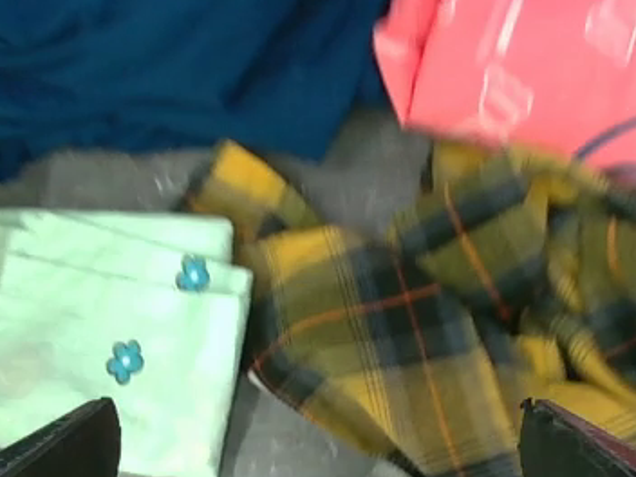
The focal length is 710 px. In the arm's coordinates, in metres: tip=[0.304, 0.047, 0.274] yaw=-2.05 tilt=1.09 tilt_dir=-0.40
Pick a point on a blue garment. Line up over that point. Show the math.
Blue garment: at (141, 20)
Spot straight below the gripper: (386, 445)
Error right in the picture ≈ -0.127 m
Error up in the picture ≈ 0.234 m
Picture right, in the arm's axes = (cos(yaw), sin(yaw)) = (cos(-2.05), sin(-2.05)) = (-0.461, -0.887)
Picture up, in the arm's axes = (-sin(yaw), cos(yaw)) = (0.887, -0.461)
Move = error right × picture right + error up × picture up = -0.127 × (-0.461, -0.887) + 0.234 × (0.887, -0.461) = (0.266, 0.005) m
Goal = tip + move = (0.304, 0.047) + (0.266, 0.005) = (0.570, 0.052) m
Length of the move = √(0.266² + 0.005²) = 0.266 m
Lined up before the move (within 0.02 m)? 0.266 ≥ 0.02, so no
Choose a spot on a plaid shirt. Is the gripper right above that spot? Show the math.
Plaid shirt: at (524, 286)
Spot straight below the gripper: (386, 445)
Error right in the picture ≈ 0.078 m
Error up in the picture ≈ 0.084 m
Picture right, in the arm's axes = (cos(yaw), sin(yaw)) = (cos(-2.05), sin(-2.05)) = (-0.461, -0.887)
Picture up, in the arm's axes = (-sin(yaw), cos(yaw)) = (0.887, -0.461)
Move = error right × picture right + error up × picture up = 0.078 × (-0.461, -0.887) + 0.084 × (0.887, -0.461) = (0.039, -0.108) m
Goal = tip + move = (0.304, 0.047) + (0.039, -0.108) = (0.343, -0.061) m
Length of the move = √(0.039² + (-0.108)²) = 0.115 m
Lined up (within 0.02 m)? 0.115 ≥ 0.02, so no
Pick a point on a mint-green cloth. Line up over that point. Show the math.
Mint-green cloth: at (62, 286)
Spot straight below the gripper: (386, 445)
Error right in the picture ≈ -0.203 m
Error up in the picture ≈ 0.102 m
Picture right, in the arm's axes = (cos(yaw), sin(yaw)) = (cos(-2.05), sin(-2.05)) = (-0.461, -0.887)
Picture up, in the arm's axes = (-sin(yaw), cos(yaw)) = (0.887, -0.461)
Move = error right × picture right + error up × picture up = -0.203 × (-0.461, -0.887) + 0.102 × (0.887, -0.461) = (0.184, 0.133) m
Goal = tip + move = (0.304, 0.047) + (0.184, 0.133) = (0.488, 0.180) m
Length of the move = √(0.184² + 0.133²) = 0.227 m
Lined up before the move (within 0.02 m)? 0.227 ≥ 0.02, so no
